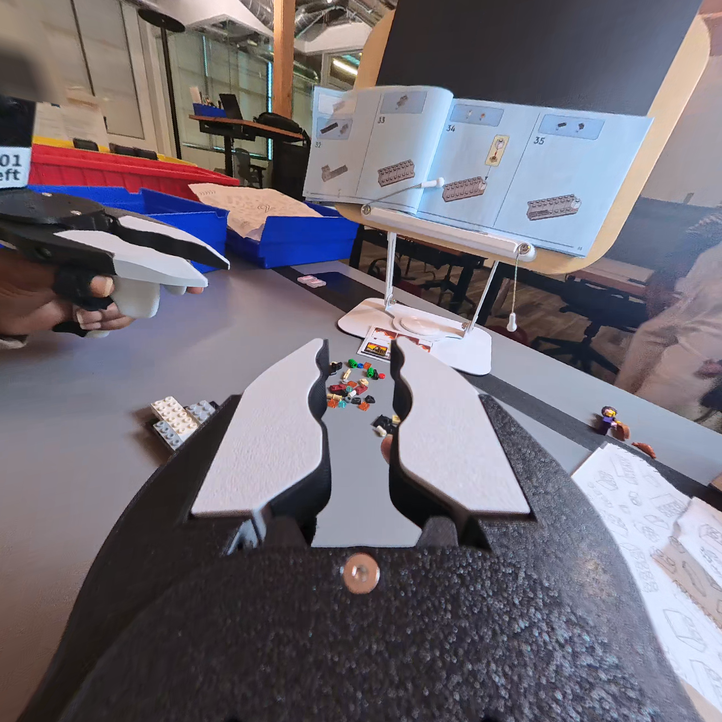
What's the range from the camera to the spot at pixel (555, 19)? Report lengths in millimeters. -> 296 millimeters.
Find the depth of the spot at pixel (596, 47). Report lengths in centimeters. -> 29 centimeters from the camera.
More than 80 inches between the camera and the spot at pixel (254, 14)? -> yes
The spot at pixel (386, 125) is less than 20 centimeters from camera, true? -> no
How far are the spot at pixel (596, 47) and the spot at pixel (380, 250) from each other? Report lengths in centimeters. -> It comes to 359 centimeters.
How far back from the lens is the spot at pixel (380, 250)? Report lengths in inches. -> The depth is 146 inches.
